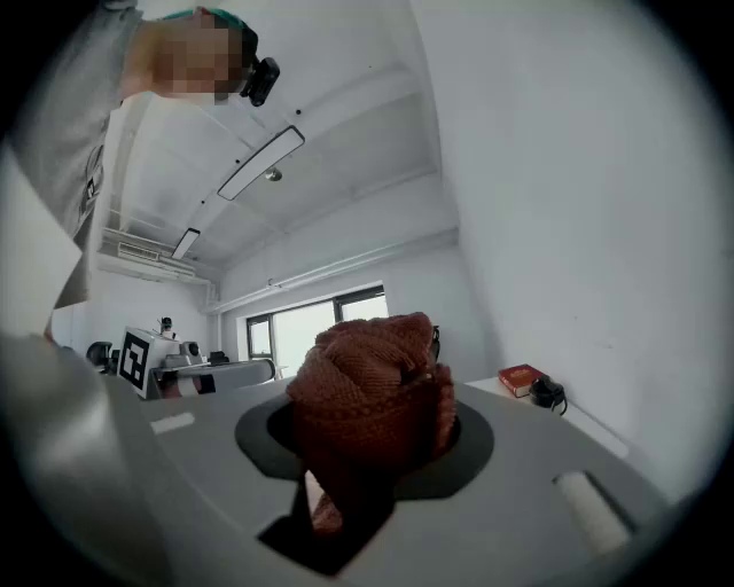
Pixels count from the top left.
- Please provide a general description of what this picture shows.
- The picture is a wide-angle view of a white room in which a bunched reddish-brown textured cloth appears in the foreground, a person with a blurred face leans in at the upper left, and windows and equipment are visible in the background.
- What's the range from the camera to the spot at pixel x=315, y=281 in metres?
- about 2.86m
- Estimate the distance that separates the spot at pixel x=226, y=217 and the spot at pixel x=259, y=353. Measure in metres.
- about 3.02m
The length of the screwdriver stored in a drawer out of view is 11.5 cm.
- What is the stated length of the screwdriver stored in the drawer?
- The stated length of the screwdriver is 11.5 cm.
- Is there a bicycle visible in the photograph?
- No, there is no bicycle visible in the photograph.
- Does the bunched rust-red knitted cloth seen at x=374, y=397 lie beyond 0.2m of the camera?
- no
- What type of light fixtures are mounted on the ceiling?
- Long rectangular light panels
